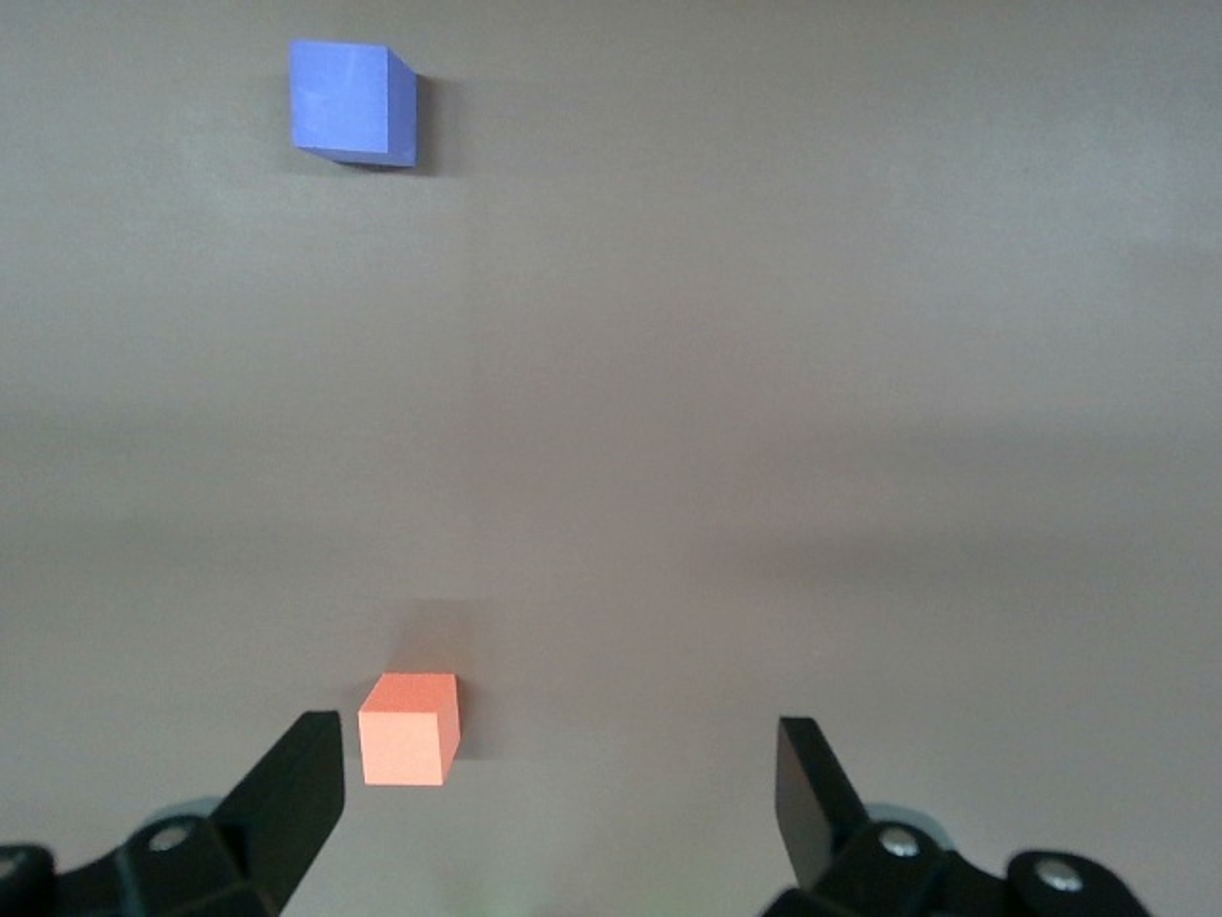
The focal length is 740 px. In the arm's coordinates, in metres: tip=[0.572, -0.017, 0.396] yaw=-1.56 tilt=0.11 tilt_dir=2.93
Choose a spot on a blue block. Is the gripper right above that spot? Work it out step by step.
Blue block: at (350, 90)
Where the gripper would land: (608, 424)
Gap right in the picture ~ -0.151 m
Gap up in the picture ~ 0.218 m
Picture right, in the arm's axes = (cos(yaw), sin(yaw)) = (cos(-1.56), sin(-1.56)) = (0.011, -1.000)
Picture up, in the arm's axes = (-sin(yaw), cos(yaw)) = (1.000, 0.011)
Move = gap right * picture right + gap up * picture up = -0.151 * (0.011, -1.000) + 0.218 * (1.000, 0.011) = (0.216, 0.153) m
Target = tip + move = (0.572, -0.017) + (0.216, 0.153) = (0.788, 0.136) m
Length of the move = sqrt(0.216**2 + 0.153**2) = 0.265 m
Lined up (within 0.02 m)? 0.265 >= 0.02, so no
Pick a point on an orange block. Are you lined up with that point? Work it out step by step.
Orange block: at (409, 711)
Where the gripper would land: (608, 424)
Gap right in the picture ~ -0.151 m
Gap up in the picture ~ -0.209 m
Picture right, in the arm's axes = (cos(yaw), sin(yaw)) = (cos(-1.56), sin(-1.56)) = (0.011, -1.000)
Picture up, in the arm's axes = (-sin(yaw), cos(yaw)) = (1.000, 0.011)
Move = gap right * picture right + gap up * picture up = -0.151 * (0.011, -1.000) + (-0.209) * (1.000, 0.011) = (-0.211, 0.149) m
Target = tip + move = (0.572, -0.017) + (-0.211, 0.149) = (0.361, 0.132) m
Length of the move = sqrt((-0.211)**2 + 0.149**2) = 0.258 m
Lined up (within 0.02 m)? 0.258 >= 0.02, so no
